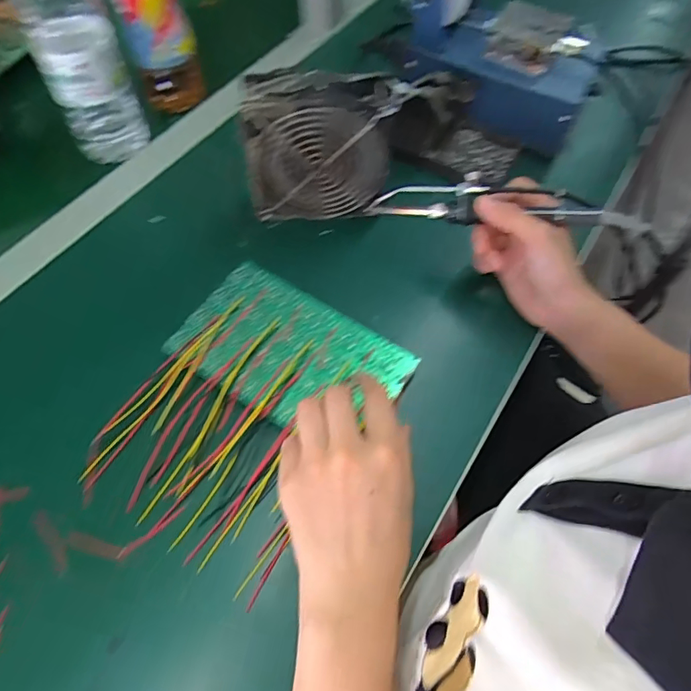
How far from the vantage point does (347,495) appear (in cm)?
25.7

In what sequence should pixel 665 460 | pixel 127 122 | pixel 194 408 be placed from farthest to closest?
pixel 127 122, pixel 194 408, pixel 665 460

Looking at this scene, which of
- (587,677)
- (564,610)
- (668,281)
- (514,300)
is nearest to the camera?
(587,677)

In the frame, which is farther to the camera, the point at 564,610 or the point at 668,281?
the point at 668,281

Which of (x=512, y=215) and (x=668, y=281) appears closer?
(x=512, y=215)

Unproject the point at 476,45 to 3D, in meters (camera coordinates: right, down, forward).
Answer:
(0.131, -0.299, 0.483)

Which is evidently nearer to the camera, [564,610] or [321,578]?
[564,610]

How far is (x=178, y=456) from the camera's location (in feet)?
1.17

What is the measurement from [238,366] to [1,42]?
0.53 meters

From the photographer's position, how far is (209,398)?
1.199ft

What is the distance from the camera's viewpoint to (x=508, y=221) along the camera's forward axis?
0.38 metres

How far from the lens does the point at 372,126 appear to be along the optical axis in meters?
0.38

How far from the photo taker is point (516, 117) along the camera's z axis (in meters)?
0.49

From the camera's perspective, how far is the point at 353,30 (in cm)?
63.0

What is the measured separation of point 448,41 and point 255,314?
1.120ft

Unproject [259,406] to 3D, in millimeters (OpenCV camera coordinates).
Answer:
(-64, 45, 359)

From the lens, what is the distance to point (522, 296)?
0.41 m

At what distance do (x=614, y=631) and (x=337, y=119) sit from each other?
0.36 metres

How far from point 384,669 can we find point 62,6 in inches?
22.32

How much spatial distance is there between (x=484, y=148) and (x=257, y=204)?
25.0 cm

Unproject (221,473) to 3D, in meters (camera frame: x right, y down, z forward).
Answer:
(-0.089, 0.092, 0.348)

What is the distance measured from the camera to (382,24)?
0.62 m

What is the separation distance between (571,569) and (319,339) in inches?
9.41
